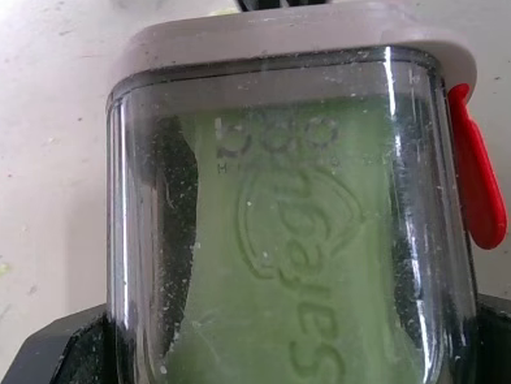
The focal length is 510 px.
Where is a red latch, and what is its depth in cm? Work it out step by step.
Location: (481, 189)
Opposite edges: (453, 87), (494, 249)
Size in pixels = √((494 - 453)² + (249 - 87)²) = 167 px
Real size ≈ 3.1 cm
Distance = focal length × real size / size in pixels = 510 × 3.1 / 167 = 9.5 cm
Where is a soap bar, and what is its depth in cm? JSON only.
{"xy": [278, 326], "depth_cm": 8.1}
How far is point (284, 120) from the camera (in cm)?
8.6
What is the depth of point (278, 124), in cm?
8.6
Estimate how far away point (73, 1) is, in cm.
23.3
